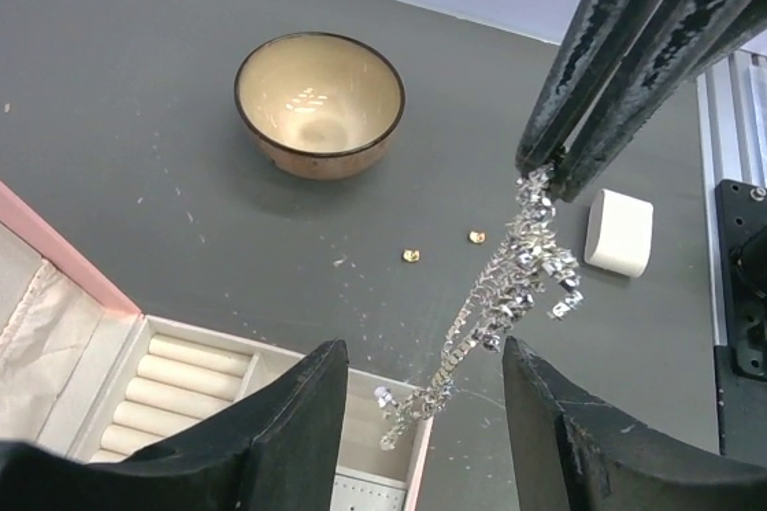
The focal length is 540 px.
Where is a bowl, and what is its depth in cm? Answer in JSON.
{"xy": [319, 95], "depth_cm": 45.4}
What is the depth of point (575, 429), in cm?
8.3
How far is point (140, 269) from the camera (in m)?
0.392
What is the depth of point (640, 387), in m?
0.410
